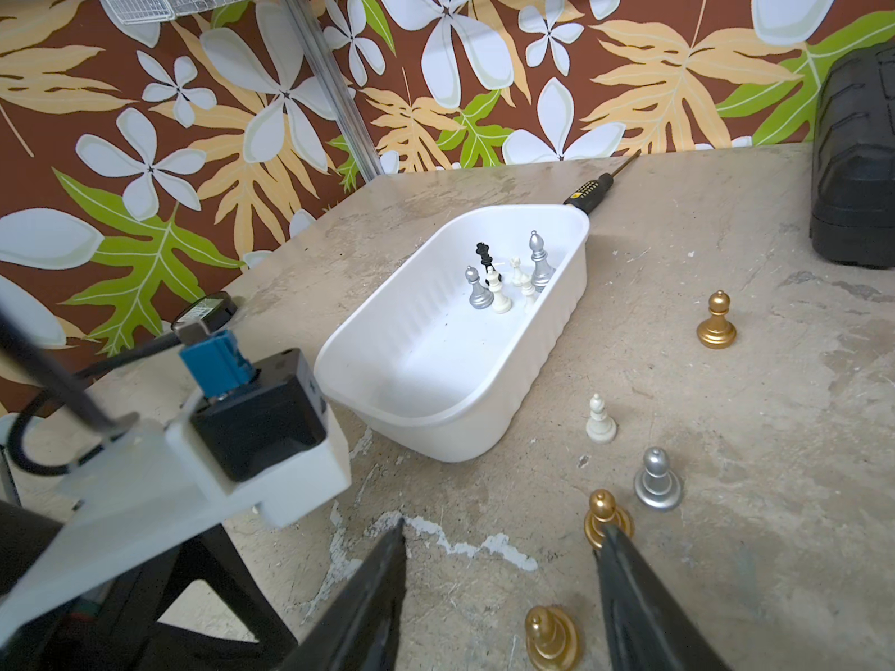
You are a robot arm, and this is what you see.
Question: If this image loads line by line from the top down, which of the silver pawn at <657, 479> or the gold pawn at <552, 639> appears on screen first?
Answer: the silver pawn

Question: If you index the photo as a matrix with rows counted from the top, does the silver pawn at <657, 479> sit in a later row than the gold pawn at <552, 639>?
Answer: no

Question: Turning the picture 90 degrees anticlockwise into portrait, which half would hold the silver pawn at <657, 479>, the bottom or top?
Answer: top

